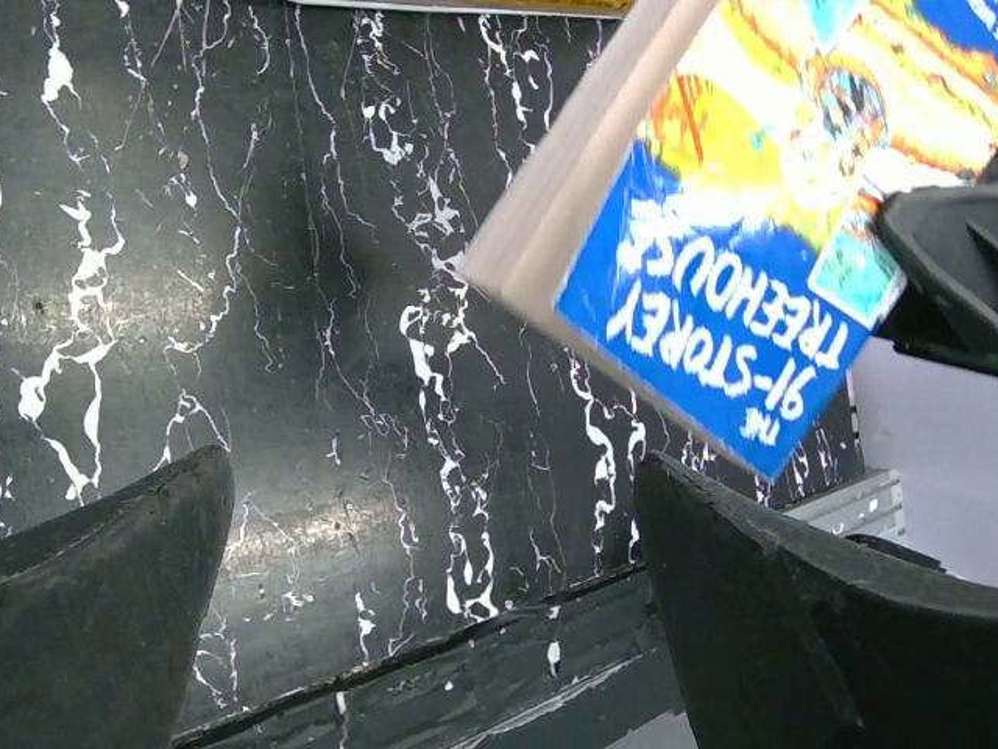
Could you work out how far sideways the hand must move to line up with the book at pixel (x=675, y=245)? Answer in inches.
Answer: 2.7 in to the right
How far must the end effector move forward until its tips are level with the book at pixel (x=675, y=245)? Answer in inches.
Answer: 2.7 in
